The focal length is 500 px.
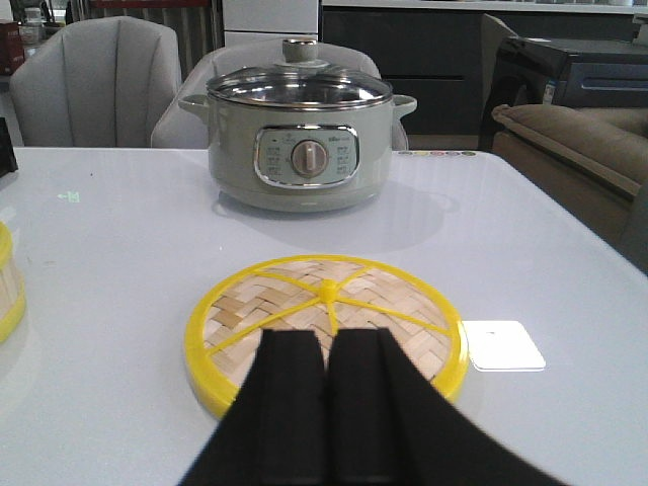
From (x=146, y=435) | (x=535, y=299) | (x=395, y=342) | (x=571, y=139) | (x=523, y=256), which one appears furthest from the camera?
(x=571, y=139)

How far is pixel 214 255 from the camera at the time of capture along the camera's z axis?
0.54 meters

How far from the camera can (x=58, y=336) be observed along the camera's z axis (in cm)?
40.8

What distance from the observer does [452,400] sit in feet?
1.12

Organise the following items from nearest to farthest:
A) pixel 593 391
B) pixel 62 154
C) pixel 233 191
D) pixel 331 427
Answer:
1. pixel 331 427
2. pixel 593 391
3. pixel 233 191
4. pixel 62 154

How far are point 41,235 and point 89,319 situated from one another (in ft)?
0.64

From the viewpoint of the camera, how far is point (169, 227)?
0.60 m

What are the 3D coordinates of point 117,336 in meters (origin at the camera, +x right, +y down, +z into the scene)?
(-0.166, 0.086, 0.410)

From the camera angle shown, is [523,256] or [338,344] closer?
[338,344]

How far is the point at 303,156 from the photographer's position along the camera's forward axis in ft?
1.85

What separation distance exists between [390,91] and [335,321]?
1.222ft

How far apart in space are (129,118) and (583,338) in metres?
1.28

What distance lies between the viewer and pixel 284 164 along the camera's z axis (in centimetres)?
57.1

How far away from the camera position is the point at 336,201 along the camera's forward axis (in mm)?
610

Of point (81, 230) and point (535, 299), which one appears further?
point (81, 230)

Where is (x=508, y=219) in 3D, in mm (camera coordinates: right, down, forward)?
(244, -16, 650)

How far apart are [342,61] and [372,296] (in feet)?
2.34

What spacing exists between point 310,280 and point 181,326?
0.379 ft

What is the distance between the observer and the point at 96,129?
1.44 meters

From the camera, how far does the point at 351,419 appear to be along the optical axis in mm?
86

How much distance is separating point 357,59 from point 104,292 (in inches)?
28.18

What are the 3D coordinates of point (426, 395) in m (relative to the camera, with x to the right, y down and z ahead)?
(0.019, 0.029, 0.088)

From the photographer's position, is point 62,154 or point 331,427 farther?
point 62,154
